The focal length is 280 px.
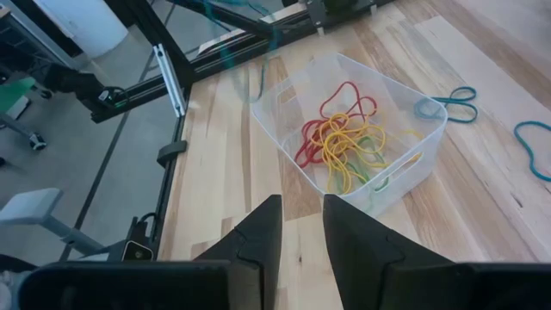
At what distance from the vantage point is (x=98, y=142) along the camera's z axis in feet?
7.825

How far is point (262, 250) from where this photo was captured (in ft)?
0.209

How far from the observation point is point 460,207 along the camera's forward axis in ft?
0.898

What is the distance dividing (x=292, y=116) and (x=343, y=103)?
82 millimetres

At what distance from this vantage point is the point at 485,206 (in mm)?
266

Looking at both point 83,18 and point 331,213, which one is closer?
point 331,213

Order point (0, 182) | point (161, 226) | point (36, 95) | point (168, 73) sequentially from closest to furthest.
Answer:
point (161, 226) → point (168, 73) → point (0, 182) → point (36, 95)

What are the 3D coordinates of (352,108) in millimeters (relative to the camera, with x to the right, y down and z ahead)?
(110, -70, 404)

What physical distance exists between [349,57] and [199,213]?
0.359 meters

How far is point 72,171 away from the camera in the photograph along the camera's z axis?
223.7 cm

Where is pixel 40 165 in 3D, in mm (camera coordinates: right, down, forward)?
(-2150, 74, 2516)

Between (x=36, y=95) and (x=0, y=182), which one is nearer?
(x=0, y=182)

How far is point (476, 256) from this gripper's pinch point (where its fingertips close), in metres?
0.225

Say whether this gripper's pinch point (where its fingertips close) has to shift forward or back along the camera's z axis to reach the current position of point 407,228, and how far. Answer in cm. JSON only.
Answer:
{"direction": "forward", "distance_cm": 17.1}

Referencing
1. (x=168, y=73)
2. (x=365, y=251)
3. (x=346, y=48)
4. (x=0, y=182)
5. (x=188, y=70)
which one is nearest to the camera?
(x=365, y=251)

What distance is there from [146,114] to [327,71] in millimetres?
2246

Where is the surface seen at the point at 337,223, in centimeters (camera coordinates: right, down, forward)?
(1.9, 2.1, 8.8)

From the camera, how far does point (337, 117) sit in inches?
15.32

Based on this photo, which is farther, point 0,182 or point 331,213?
point 0,182

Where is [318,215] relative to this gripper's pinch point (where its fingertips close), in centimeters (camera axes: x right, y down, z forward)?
(3.9, 4.9, 21.6)

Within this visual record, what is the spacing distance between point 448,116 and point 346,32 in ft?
0.932

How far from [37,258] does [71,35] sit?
2.949 m

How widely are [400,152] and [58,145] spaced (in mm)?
3190

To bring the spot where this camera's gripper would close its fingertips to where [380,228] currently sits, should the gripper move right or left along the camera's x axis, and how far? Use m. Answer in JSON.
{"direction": "right", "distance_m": 0.018}

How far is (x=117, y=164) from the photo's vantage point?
81.27 inches

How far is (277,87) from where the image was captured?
0.507 metres

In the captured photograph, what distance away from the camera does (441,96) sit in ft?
1.189
